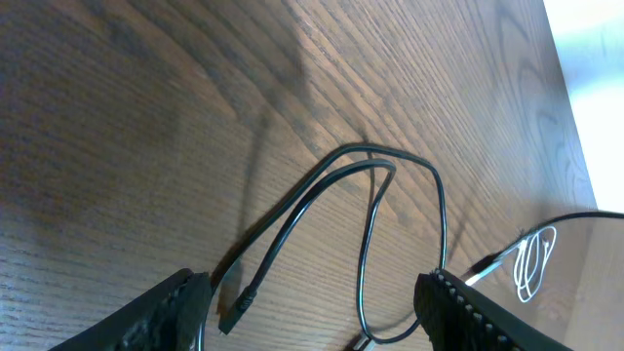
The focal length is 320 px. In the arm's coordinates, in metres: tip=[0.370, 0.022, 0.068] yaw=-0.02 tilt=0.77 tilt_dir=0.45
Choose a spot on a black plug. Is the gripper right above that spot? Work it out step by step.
Black plug: pixel (244, 301)
Going straight down, the gripper lands at: (205, 227)
Gap right in the picture ≈ 0.020 m
Gap up in the picture ≈ -0.046 m
Picture right, in the arm's axes = (cos(yaw), sin(yaw)) = (cos(-0.02), sin(-0.02)) = (1.000, -0.020)
Picture up, in the arm's axes = (-sin(yaw), cos(yaw)) = (0.020, 1.000)
Move = gap right · picture right + gap up · picture up = 0.020 · (1.000, -0.020) + (-0.046) · (0.020, 1.000) = (0.019, -0.046) m
Target = tip + move = (0.370, 0.022) + (0.019, -0.046) = (0.389, -0.024) m
Distance to move = √(0.019² + (-0.046)²) = 0.050 m
Lined up (within 0.02 m)? 0.050 ≥ 0.02, so no
